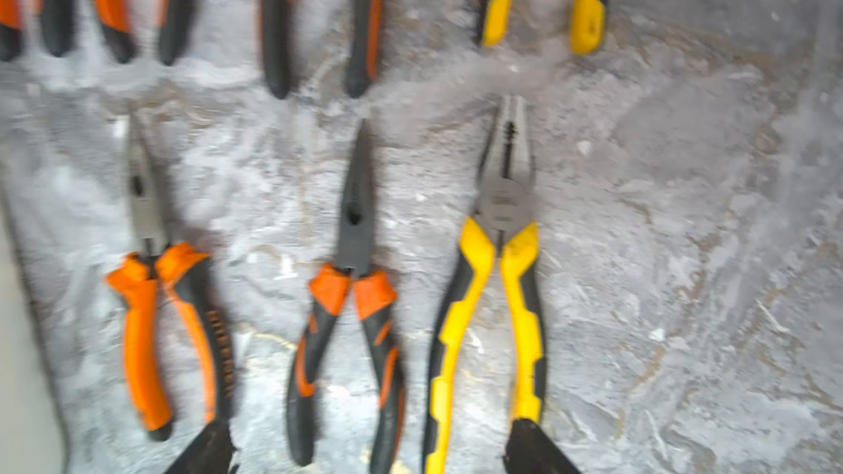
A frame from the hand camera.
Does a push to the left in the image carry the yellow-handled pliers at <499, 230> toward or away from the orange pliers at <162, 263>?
toward
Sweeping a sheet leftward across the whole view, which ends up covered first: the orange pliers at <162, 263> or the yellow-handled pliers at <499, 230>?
the yellow-handled pliers
